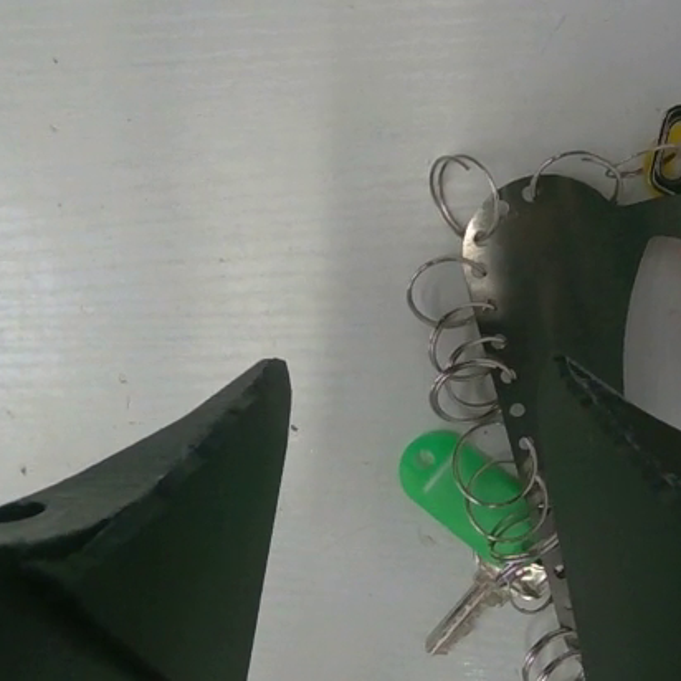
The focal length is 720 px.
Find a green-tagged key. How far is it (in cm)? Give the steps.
Location: (428, 483)
Opposite edges: (410, 443), (508, 527)
Size in the image = sqrt((508 - 410)^2 + (527 - 443)^2) = 129 px
Actual size: about 3.7 cm
Distance from the camera = focal length * actual size / size in the image = 720 * 3.7 / 129 = 20.7 cm
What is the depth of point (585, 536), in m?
0.111
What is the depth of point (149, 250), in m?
0.214
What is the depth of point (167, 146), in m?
0.208
